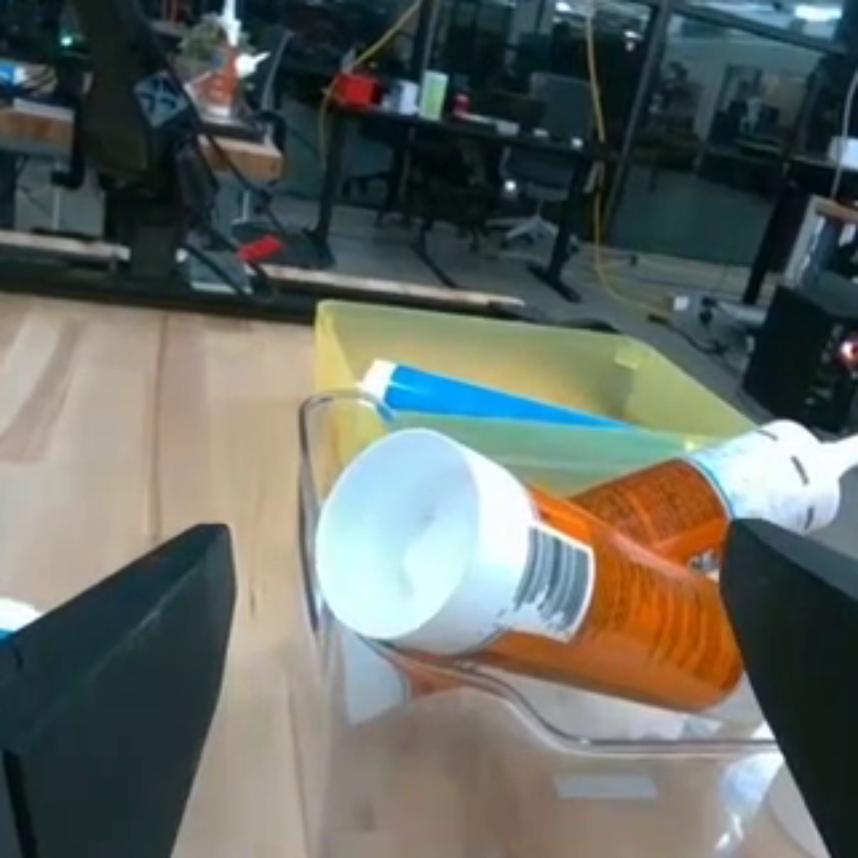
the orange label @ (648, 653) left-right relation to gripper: right
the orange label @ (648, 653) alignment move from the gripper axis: right: 0.050 metres, down: 0.081 metres
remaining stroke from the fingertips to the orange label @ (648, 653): 0.093 metres
